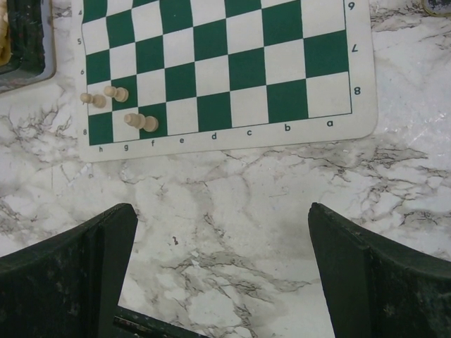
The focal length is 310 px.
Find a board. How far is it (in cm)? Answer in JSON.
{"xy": [247, 72], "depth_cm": 29.7}
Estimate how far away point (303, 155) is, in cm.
28.0
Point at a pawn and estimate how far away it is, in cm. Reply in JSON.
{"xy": [118, 93], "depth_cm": 34.2}
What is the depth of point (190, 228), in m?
0.322
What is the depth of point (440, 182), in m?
0.242
